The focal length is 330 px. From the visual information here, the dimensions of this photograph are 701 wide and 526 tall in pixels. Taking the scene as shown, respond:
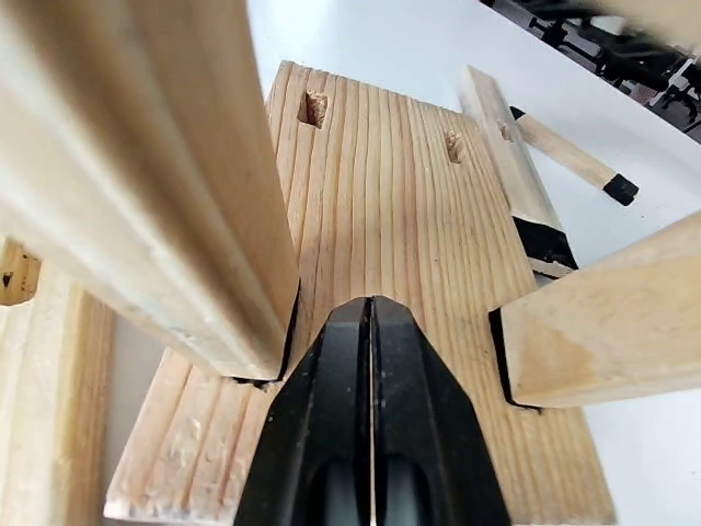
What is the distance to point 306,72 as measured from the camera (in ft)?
0.645

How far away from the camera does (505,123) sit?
25.5 cm

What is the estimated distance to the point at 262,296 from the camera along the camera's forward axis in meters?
0.072

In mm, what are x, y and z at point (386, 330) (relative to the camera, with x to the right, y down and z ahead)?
(5, 10, 72)

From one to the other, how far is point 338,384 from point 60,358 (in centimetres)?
9.6

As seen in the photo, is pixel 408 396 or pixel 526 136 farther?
pixel 526 136

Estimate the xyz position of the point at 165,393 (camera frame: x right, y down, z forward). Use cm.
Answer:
(-5.2, 2.9, 8.9)

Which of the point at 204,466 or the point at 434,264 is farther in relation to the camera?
the point at 434,264

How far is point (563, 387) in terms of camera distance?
98mm

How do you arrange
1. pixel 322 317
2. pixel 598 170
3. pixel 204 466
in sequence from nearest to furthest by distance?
pixel 204 466, pixel 322 317, pixel 598 170

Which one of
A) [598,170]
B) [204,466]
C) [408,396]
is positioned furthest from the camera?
[598,170]

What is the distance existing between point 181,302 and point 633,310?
0.349 feet

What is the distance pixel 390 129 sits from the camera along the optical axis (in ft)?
0.618

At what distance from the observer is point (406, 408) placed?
0.058m

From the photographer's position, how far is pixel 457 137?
0.209 m

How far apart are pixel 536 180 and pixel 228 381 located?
0.219 metres

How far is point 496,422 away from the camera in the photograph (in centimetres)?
10.9

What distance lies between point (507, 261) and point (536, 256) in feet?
0.142

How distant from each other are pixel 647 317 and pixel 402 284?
0.069m

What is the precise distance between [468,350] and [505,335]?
0.015 meters

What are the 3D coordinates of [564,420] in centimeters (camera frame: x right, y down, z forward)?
(7.1, 4.8, 11.7)

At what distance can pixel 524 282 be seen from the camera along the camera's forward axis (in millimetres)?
143
